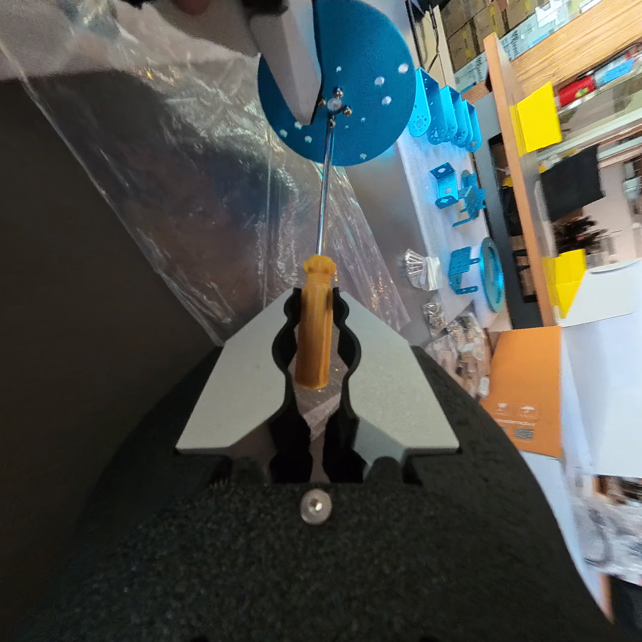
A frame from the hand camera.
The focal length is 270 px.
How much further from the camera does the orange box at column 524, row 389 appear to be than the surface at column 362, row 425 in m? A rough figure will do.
0.28 m
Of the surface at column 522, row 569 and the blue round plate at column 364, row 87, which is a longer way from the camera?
the blue round plate at column 364, row 87
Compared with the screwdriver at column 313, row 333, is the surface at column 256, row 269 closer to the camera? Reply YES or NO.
NO
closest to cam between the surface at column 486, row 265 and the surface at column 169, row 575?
the surface at column 169, row 575
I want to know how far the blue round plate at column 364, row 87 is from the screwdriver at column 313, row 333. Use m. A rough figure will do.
0.12 m
